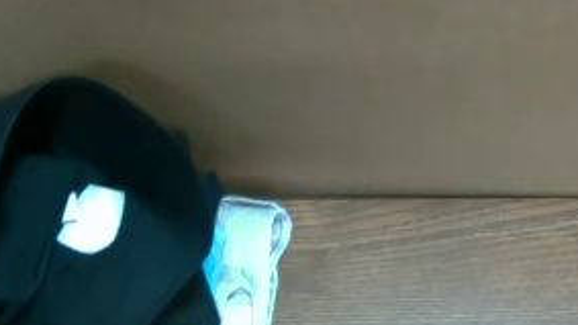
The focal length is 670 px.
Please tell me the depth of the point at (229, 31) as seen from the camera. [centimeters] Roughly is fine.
36 centimeters.
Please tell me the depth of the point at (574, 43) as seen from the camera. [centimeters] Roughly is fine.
35 centimeters.
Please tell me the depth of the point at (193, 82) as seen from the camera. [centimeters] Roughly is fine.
40 centimeters.
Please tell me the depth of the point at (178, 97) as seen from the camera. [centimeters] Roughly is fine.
42 centimeters.
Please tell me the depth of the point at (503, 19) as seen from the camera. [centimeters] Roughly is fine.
34 centimeters.
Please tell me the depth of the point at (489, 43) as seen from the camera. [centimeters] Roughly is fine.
35 centimeters.
